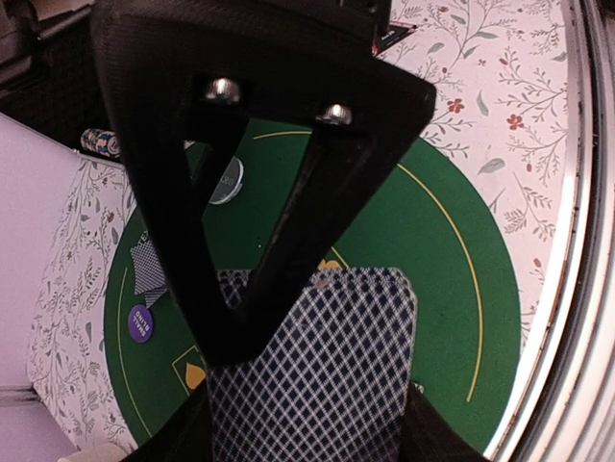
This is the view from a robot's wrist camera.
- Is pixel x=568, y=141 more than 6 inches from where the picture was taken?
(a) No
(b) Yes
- b
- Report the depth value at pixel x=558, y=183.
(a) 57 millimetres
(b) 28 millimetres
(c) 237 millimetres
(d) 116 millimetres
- c
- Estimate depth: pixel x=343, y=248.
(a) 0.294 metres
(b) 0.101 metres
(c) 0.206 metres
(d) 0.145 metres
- a
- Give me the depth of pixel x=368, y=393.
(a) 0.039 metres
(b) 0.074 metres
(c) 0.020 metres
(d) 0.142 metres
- b
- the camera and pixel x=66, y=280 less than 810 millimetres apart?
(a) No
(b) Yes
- b
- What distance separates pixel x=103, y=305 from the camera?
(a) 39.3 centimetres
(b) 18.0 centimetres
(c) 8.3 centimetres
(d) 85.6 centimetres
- a
